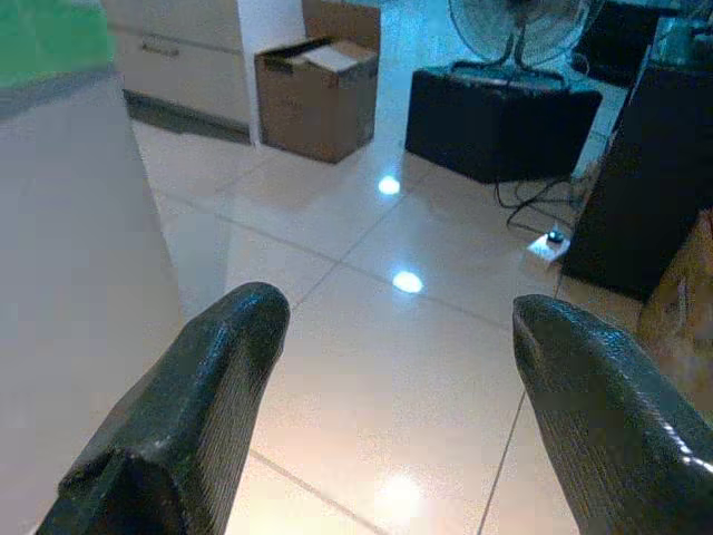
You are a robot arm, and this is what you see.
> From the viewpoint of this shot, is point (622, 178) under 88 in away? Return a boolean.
True
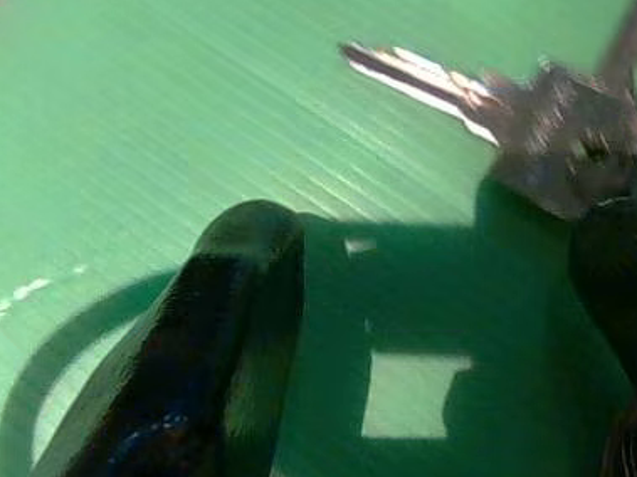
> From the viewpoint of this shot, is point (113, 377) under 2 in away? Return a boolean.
False
